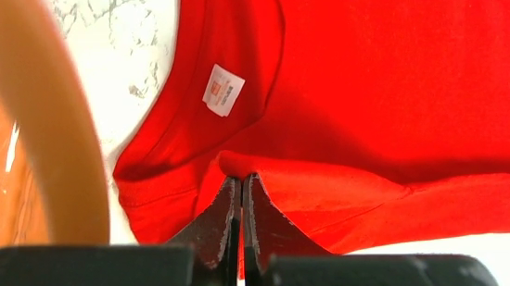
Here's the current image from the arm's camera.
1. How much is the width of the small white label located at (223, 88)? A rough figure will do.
~21 millimetres.
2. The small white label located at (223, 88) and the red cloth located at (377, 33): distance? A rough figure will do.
~127 millimetres.
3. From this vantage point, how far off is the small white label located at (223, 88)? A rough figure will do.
~226 millimetres.
